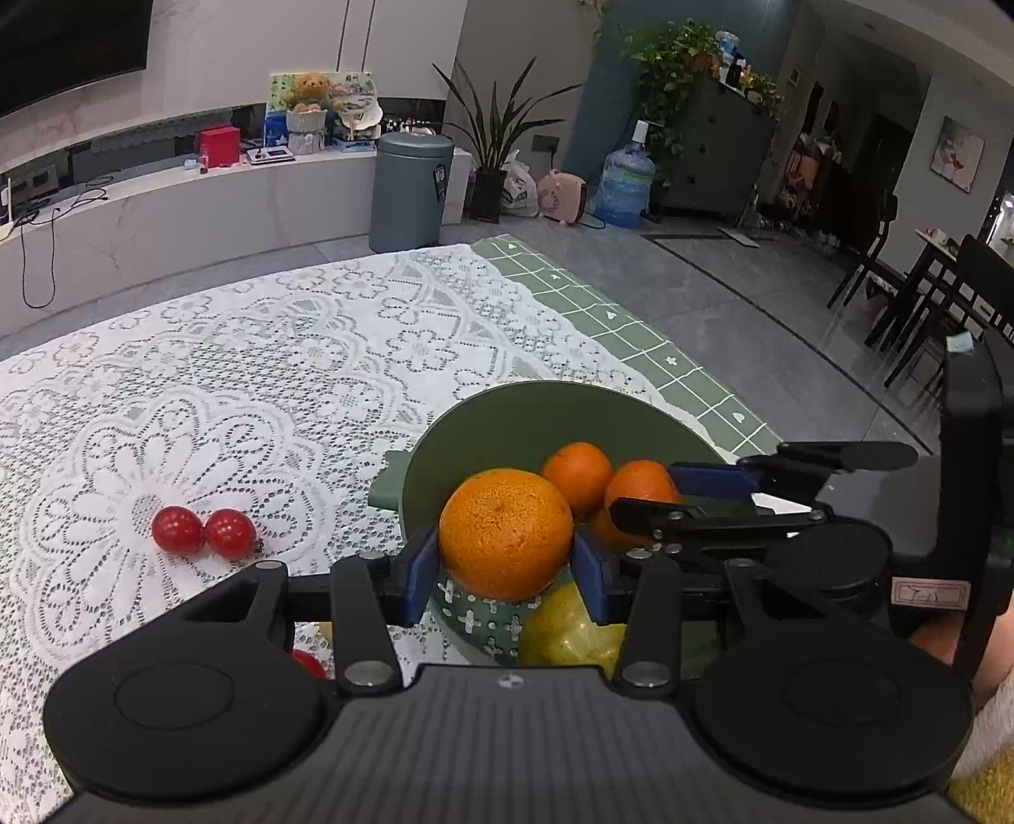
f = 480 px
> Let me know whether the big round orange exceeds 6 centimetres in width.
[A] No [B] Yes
[A] No
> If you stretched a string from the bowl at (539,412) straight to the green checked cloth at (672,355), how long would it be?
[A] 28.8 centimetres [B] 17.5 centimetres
[A] 28.8 centimetres
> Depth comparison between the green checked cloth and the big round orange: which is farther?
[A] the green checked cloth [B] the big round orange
[A] the green checked cloth
